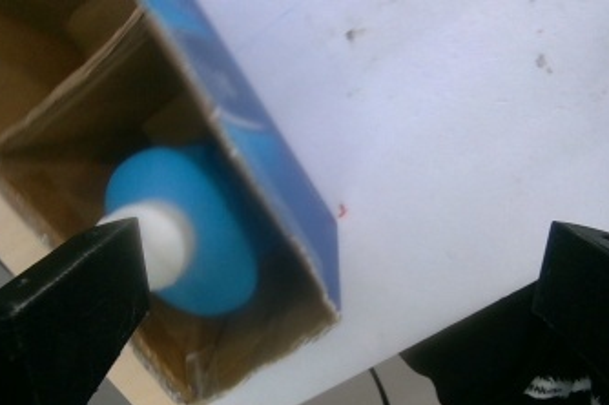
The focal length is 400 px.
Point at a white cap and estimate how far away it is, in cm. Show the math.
Position in the image: (165, 225)
Edges: (131, 205), (182, 271)
Apparent size = √((182 - 131)² + (271 - 205)²) = 83 px
True size ≈ 3.0 cm
Distance from the camera = focal length · true size / apparent size = 400 · 3.0 / 83 = 14.5 cm
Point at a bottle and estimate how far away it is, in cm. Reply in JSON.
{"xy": [174, 188], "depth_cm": 16.2}
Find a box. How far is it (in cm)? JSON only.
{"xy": [68, 83], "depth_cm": 15.4}
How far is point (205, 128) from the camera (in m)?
0.316
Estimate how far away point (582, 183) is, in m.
0.317
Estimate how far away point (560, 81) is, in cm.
29.8
